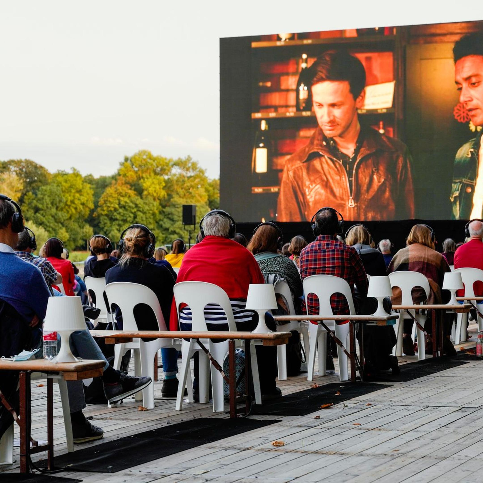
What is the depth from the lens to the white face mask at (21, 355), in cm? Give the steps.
Opposite edges: (0, 357), (41, 349)
Actual size parallel to the image plane ≈ 17.9 cm
Size in the image = √((41 - 0)² + (357 - 349)²) = 42 px
Focal length ≈ 890 px
Distance from the camera = focal length · actual size / size in the image = 890 · 17.9 / 42 = 379.3 cm
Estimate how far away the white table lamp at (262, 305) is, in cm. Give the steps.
Opposite edges: (261, 283), (261, 333)
Actual size parallel to the image plane ≈ 29.6 cm
Size in the image = 333 - 283 = 50 px
Distance from the camera = focal length · actual size / size in the image = 890 · 29.6 / 50 = 526.9 cm
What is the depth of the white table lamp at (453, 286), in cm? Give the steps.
Opposite edges: (452, 271), (452, 304)
Actual size parallel to the image plane ≈ 30.5 cm
Size in the image = 304 - 271 = 33 px
Distance from the camera = focal length · actual size / size in the image = 890 · 30.5 / 33 = 822.6 cm
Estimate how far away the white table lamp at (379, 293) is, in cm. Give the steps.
Opposite edges: (379, 276), (379, 316)
Actual size parallel to the image plane ≈ 31.1 cm
Size in the image = 316 - 276 = 40 px
Distance from the camera = focal length · actual size / size in the image = 890 · 31.1 / 40 = 692.0 cm
